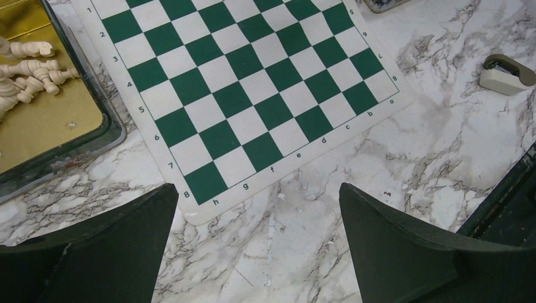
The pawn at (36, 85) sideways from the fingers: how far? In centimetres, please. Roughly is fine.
Left: 24 centimetres.
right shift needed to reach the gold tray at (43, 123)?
No.
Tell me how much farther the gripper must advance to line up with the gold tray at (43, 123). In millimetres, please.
~138 millimetres.
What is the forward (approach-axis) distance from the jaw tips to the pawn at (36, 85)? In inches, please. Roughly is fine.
~7 inches.
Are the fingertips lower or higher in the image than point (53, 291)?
Higher.
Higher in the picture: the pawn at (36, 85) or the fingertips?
The pawn at (36, 85).
